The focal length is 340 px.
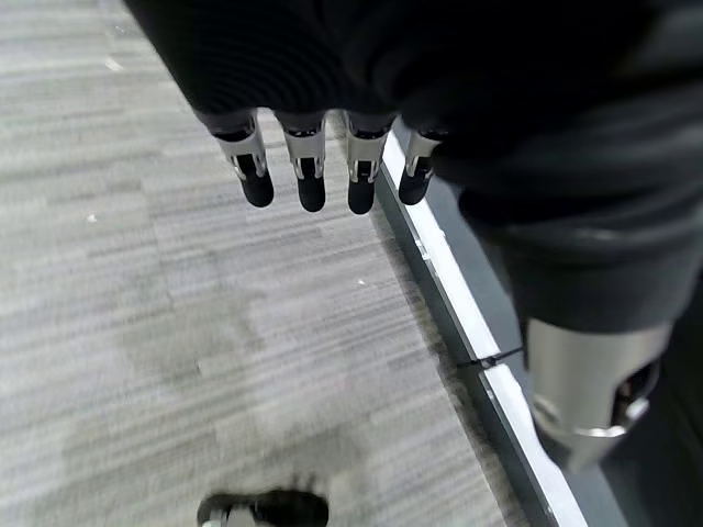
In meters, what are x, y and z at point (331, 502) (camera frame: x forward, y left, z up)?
(0.527, 0.041, -0.337)

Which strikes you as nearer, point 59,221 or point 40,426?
point 40,426

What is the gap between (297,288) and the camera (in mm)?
639

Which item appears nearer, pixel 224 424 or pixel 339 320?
pixel 224 424

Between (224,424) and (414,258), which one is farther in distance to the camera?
(414,258)

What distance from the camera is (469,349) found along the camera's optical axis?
1.732ft

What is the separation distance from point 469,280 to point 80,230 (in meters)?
0.663

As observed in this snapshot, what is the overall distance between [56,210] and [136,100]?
11.41 inches

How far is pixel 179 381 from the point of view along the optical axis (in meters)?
0.539

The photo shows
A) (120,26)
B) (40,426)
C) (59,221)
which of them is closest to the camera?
(40,426)

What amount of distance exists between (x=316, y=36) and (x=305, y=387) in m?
0.567

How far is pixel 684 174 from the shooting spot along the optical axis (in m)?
0.046

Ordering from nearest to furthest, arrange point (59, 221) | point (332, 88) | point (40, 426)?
point (332, 88) < point (40, 426) < point (59, 221)

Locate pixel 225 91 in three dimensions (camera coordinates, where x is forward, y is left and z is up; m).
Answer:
(0.080, 0.031, 0.044)

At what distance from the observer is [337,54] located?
0.212 feet

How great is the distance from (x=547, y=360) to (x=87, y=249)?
717 millimetres

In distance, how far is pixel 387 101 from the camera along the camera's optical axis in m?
0.072

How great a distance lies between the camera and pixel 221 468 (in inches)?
20.11

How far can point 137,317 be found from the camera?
559 millimetres

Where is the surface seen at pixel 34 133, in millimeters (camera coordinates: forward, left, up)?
(641, 607, 281)

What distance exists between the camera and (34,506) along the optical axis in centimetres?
44.5

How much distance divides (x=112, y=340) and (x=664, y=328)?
0.653 meters
